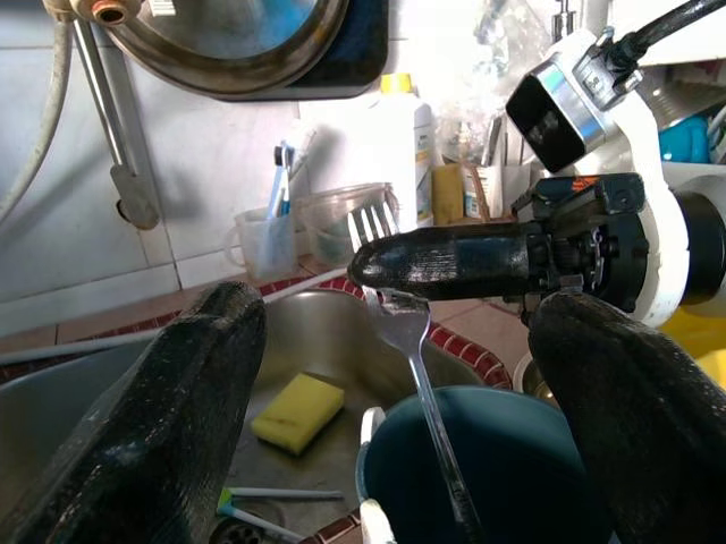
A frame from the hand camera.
Relative to the camera, is the metal fork at [399, 323] nearer than the yellow sponge at [297, 411]?
1) No
2) Yes
2) Yes
I'd like the distance from the camera to the spot at pixel [159, 180].
1) 25.2 cm
2) 52.1 cm
2) 52.1 cm
What is the distance between the camera and the spot at pixel [649, 211]?
1) 25.2 cm
2) 16.1 cm
2) 16.1 cm
